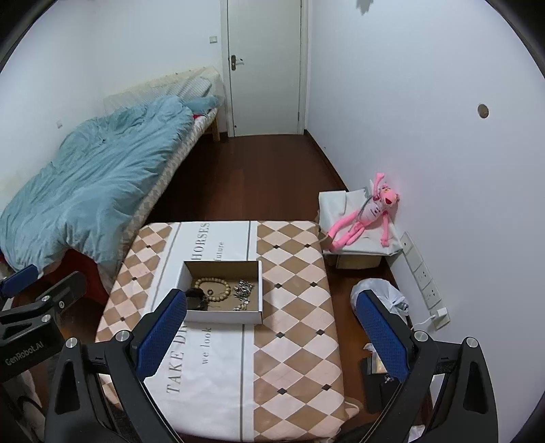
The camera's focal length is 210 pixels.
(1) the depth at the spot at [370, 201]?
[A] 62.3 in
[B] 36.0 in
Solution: B
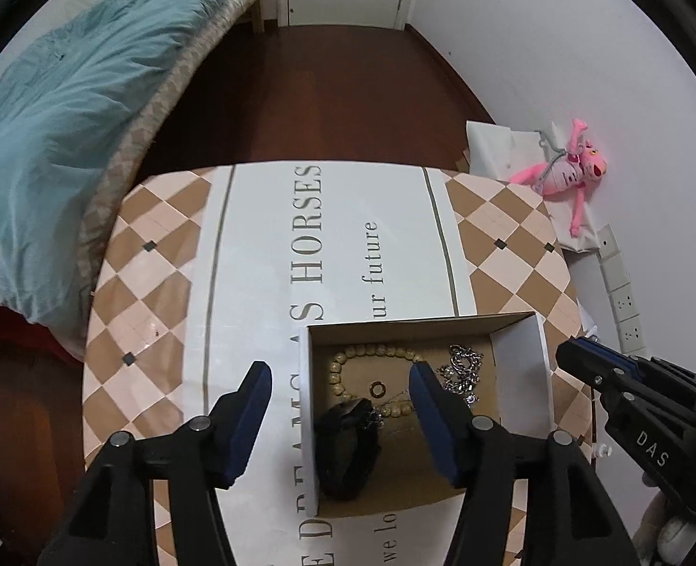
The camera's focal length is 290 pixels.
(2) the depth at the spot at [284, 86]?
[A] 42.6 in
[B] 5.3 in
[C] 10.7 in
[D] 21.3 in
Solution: A
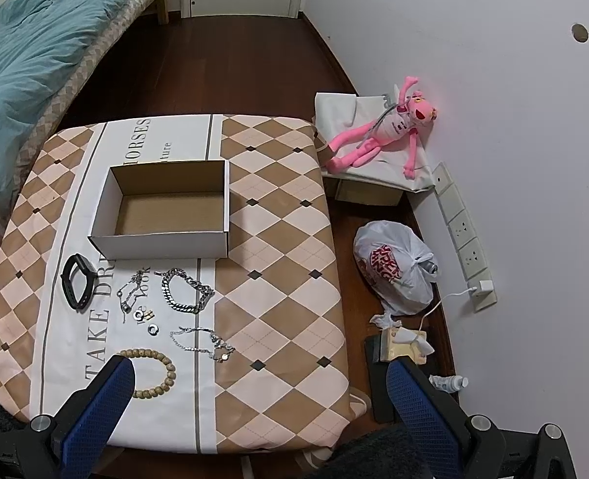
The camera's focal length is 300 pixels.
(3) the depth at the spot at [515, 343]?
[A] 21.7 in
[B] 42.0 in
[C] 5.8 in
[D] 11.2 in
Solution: A
